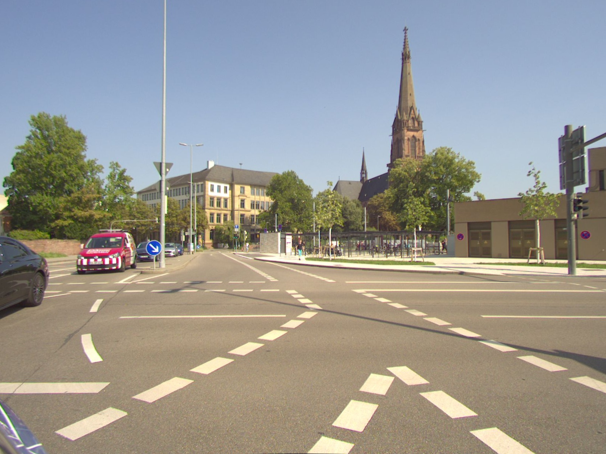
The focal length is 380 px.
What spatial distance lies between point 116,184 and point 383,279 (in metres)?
63.9

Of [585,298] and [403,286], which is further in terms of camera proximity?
[403,286]

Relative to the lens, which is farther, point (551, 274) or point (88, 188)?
point (88, 188)

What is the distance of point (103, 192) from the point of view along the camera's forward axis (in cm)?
6353

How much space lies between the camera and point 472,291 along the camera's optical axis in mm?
9731

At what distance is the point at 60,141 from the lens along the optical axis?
63.8 metres

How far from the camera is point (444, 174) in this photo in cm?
7684

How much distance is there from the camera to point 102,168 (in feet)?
220

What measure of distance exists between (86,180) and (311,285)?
67.1m

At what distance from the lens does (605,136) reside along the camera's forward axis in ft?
45.9

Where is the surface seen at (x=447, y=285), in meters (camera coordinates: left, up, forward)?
(-4.33, -1.70, 11.31)

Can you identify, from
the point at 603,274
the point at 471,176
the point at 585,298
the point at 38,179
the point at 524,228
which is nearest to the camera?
the point at 585,298

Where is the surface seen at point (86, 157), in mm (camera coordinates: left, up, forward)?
(35433, 11062, 61698)

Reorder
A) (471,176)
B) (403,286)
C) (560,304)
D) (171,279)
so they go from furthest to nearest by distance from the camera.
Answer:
(471,176) → (171,279) → (403,286) → (560,304)

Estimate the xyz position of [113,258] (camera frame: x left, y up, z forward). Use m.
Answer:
(8.03, -1.30, 16.06)

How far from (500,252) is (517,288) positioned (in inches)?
835

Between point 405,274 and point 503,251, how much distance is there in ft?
55.4

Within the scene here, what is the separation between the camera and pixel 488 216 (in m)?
29.9

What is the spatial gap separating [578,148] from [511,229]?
14840 millimetres

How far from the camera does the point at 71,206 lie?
59693mm

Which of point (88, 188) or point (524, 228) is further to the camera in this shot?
point (88, 188)

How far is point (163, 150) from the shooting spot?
16662 mm

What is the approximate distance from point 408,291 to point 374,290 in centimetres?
90
